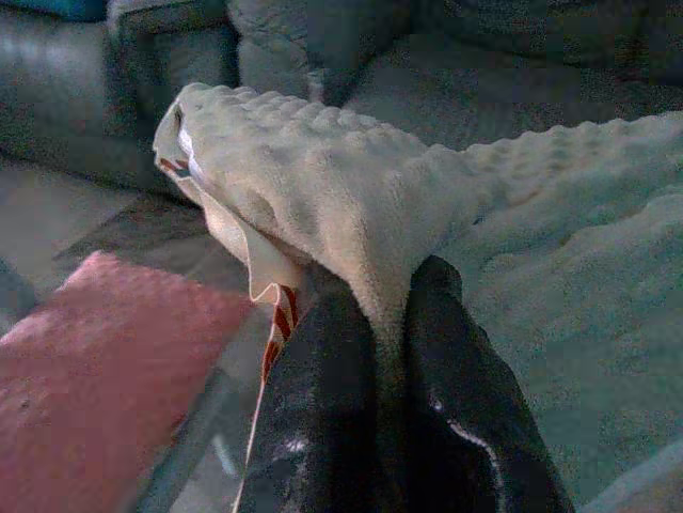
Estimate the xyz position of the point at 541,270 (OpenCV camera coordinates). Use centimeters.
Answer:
(5.1, 0.4, 11.3)

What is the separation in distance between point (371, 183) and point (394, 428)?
0.161 ft

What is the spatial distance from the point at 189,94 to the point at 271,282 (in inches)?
5.09

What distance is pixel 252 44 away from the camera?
29.81 inches

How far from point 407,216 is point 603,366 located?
0.057 m

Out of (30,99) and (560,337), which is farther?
(30,99)

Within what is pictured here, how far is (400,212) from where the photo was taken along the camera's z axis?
8.6 centimetres

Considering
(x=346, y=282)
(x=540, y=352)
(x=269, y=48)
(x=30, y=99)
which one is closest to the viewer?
(x=346, y=282)

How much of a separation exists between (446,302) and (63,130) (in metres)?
1.135

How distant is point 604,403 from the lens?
9.2 cm

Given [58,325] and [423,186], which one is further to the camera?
[58,325]

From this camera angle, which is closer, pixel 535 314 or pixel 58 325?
pixel 535 314

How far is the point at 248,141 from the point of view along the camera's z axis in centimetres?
12.8

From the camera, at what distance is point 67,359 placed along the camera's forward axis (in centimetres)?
43.6

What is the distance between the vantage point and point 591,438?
8.7 centimetres

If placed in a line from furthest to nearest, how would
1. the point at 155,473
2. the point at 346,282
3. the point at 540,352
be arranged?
the point at 155,473
the point at 540,352
the point at 346,282

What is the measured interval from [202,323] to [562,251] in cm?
44.3

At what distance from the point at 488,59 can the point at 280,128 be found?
0.958 meters

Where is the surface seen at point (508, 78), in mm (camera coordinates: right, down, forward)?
(335, -368, 894)

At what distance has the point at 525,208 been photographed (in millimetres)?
124

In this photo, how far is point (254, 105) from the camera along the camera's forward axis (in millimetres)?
171

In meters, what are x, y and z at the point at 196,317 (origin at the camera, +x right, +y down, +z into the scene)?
(-0.171, 0.070, 0.496)

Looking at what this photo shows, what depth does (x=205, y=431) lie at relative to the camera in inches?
19.72
